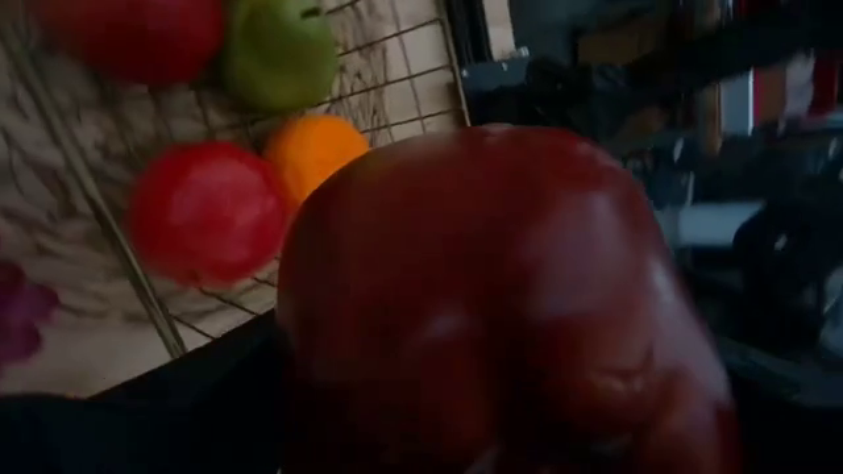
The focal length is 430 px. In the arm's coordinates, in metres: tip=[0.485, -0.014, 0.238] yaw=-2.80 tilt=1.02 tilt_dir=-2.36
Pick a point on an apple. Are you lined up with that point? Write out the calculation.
Apple: pixel (494, 303)
Spot straight below the gripper: (112, 281)
Gap right in the image ≈ -0.039 m (measured parallel to the ground, though from here the point appears right of the landing spot)
Gap up in the image ≈ 0.009 m (measured parallel to the ground, though from here the point appears below the landing spot)
Image right, in the arm's axes = (cos(yaw), sin(yaw)) = (cos(-2.80), sin(-2.80)) = (-0.942, -0.335)
Image up, in the arm's axes = (-sin(yaw), cos(yaw)) = (0.335, -0.942)
Move = gap right × image right + gap up × image up = -0.039 × (-0.942, -0.335) + 0.009 × (0.335, -0.942) = (0.040, 0.005) m
New position = tip + move = (0.485, -0.014) + (0.040, 0.005) = (0.525, -0.009) m
Distance to move = √(0.040² + 0.005²) = 0.040 m
Lined up (within 0.02 m)? 0.040 ≥ 0.02, so no
